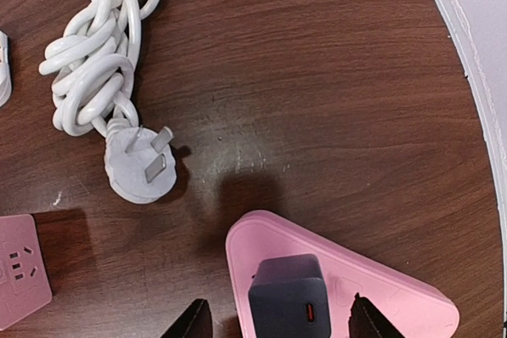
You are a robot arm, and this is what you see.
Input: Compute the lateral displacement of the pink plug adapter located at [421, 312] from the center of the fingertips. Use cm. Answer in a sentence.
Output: Taken left-right from the claw, the pink plug adapter located at [421, 312] is located 7.1 cm right.
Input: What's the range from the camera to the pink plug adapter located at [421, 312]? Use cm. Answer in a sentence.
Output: The camera is separated from the pink plug adapter located at [421, 312] by 11.8 cm.
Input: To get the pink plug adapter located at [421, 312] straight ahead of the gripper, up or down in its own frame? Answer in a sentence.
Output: For pointing at the pink plug adapter located at [421, 312], the required vertical shift in gripper coordinates is down.
